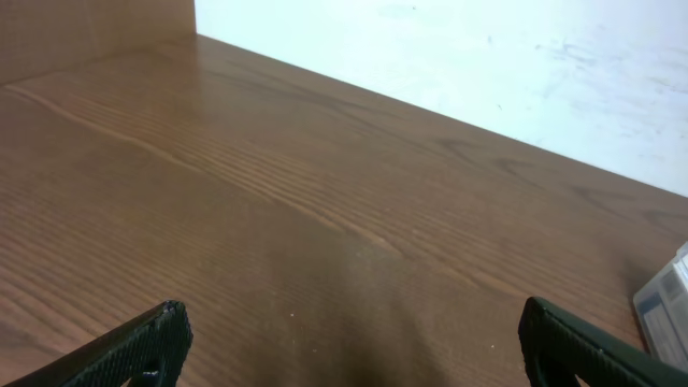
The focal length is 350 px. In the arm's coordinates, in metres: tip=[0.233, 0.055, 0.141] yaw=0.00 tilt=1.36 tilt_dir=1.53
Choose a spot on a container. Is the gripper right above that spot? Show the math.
Container: at (670, 306)
Going straight down, the gripper lands: below the picture
Error right in the picture ≈ 0.295 m
Error up in the picture ≈ 0.115 m
Picture right, in the arm's axes = (cos(yaw), sin(yaw)) = (cos(0.00), sin(0.00)) = (1.000, 0.000)
Picture up, in the arm's axes = (-sin(yaw), cos(yaw)) = (0.000, 1.000)
Move = error right · picture right + error up · picture up = 0.295 · (1.000, 0.000) + 0.115 · (0.000, 1.000) = (0.295, 0.115) m
Goal = tip + move = (0.233, 0.055) + (0.295, 0.115) = (0.528, 0.170) m
Distance to move = √(0.295² + 0.115²) = 0.317 m
Lined up (within 0.02 m)? 0.317 ≥ 0.02, so no
